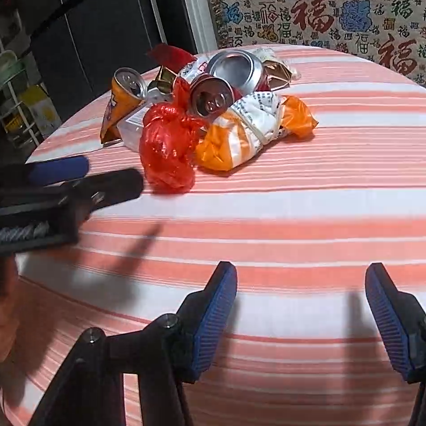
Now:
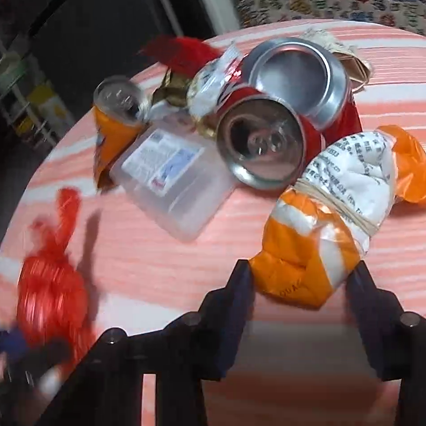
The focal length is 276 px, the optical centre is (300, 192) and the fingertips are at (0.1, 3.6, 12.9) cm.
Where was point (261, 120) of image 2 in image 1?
[213, 91]
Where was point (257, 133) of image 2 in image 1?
[211, 98]
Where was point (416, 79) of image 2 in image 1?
[330, 80]
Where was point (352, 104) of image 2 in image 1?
[267, 85]
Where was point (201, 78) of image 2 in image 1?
[183, 72]
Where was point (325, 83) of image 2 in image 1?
[250, 71]
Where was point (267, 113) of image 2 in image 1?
[216, 87]
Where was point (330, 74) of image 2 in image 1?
[252, 67]
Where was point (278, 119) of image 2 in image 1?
[221, 89]
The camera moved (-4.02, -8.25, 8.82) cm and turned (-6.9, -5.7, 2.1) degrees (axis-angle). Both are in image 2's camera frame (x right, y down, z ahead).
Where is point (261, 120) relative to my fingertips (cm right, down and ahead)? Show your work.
In image 1: (213, 91)
Lens distortion: too large to triangulate
Depth ≈ 14.0 cm
Right of the camera ≈ -2.1 cm
Down from the camera ≈ -3.8 cm
Offset = (right, down, depth) - fingertips = (-2.1, -3.8, 14.0) - (0.1, 3.6, 12.9) = (-2.2, -7.4, 1.1) cm
Between the fingers? no
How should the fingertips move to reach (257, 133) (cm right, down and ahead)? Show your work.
In image 1: (211, 98)
Lens distortion: too large to triangulate
Depth ≈ 14.4 cm
Right of the camera = (x - centre x) * depth / focal length = (257 - 300) * 14.4 / 276 = -2.2 cm
Down from the camera = (y - centre y) * depth / focal length = (133 - 192) * 14.4 / 276 = -3.1 cm
Offset = (right, down, depth) - fingertips = (-2.2, -3.1, 14.4) - (0.1, 3.6, 12.9) = (-2.3, -6.7, 1.5) cm
Between the fingers? no
